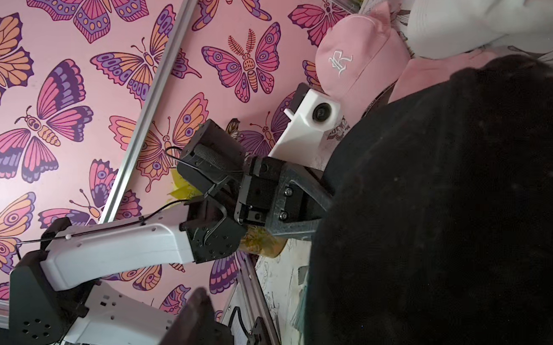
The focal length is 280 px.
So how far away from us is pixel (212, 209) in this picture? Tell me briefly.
The camera's distance to pixel (212, 209) comes out to 362 millimeters.

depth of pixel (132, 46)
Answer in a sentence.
From the viewpoint of this photo, pixel (132, 46) is 645 millimeters away.

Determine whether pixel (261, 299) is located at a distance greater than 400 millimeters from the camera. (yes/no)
Yes.

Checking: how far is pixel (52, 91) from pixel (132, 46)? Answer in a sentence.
Measured point to point, pixel (52, 91) and pixel (132, 46) are 207 millimeters apart.

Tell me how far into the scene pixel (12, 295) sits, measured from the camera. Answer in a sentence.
From where the picture was taken, pixel (12, 295) is about 349 millimeters away.

